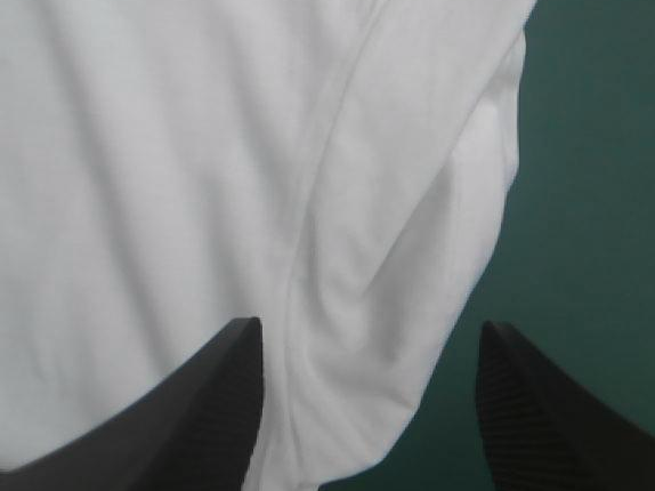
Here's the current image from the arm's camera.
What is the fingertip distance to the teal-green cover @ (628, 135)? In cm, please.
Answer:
around 15.3 cm
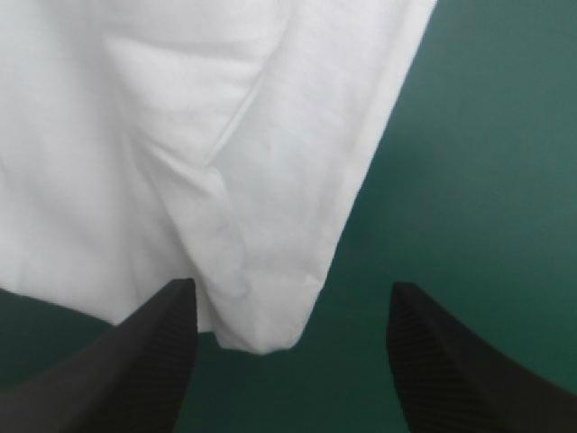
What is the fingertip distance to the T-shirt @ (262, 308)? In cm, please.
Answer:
around 3.6 cm
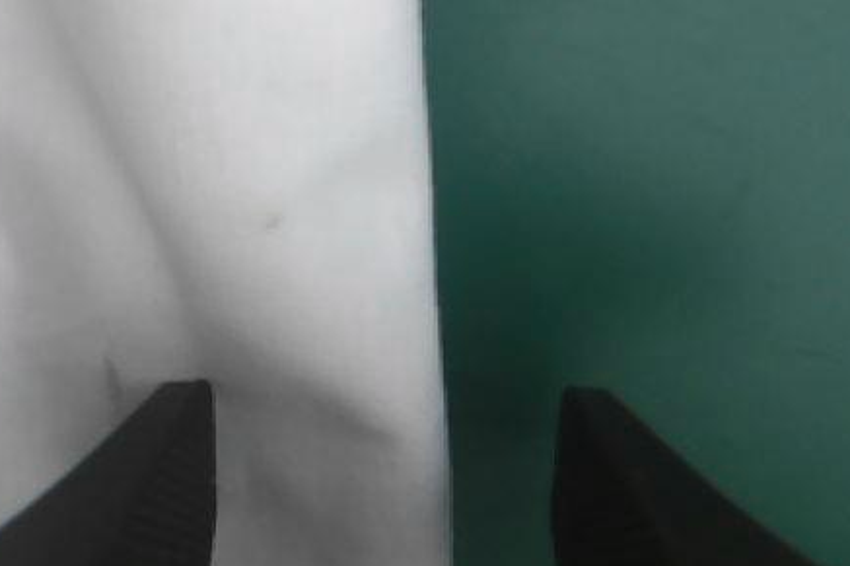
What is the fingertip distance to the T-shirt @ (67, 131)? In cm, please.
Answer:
around 5.8 cm
